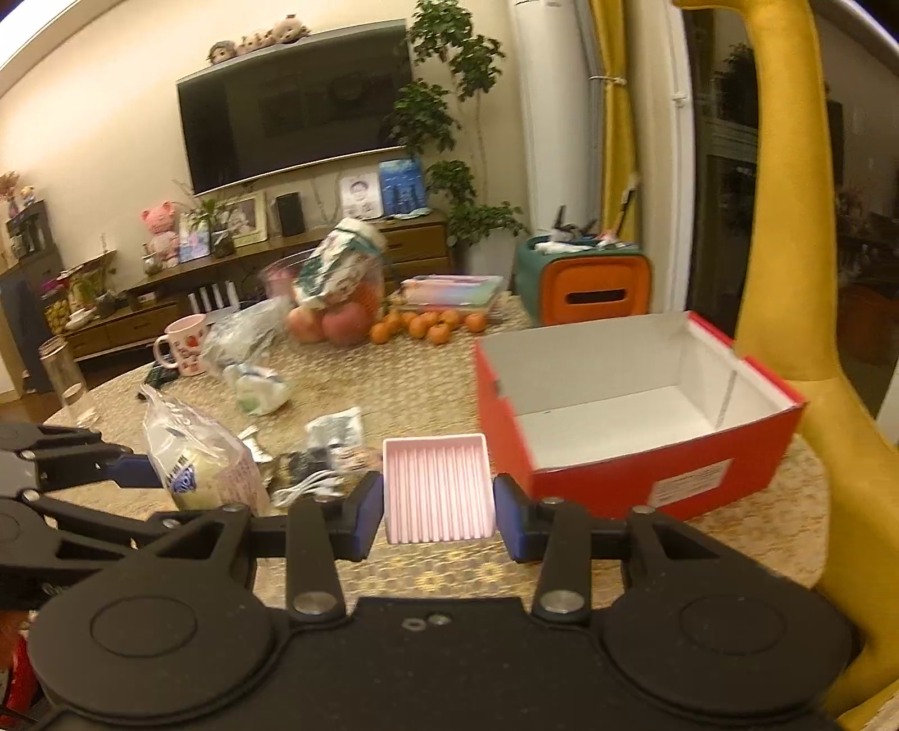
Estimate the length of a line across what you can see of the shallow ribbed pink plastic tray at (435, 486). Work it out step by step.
Actual size ~ 3.8 cm
Edge pixels: (435, 436), (441, 542)
Apparent size = sqrt((441 - 435)**2 + (542 - 436)**2) = 106 px
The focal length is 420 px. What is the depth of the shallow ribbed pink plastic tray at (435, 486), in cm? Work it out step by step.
Depth = focal length * actual size / apparent size = 420 * 3.8 / 106 = 15.1 cm
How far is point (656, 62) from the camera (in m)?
1.058
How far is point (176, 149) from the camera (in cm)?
162.0
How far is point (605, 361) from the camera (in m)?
0.462
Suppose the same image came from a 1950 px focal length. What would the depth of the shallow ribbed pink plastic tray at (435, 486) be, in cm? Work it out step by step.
Depth = focal length * actual size / apparent size = 1950 * 3.8 / 106 = 69.9 cm
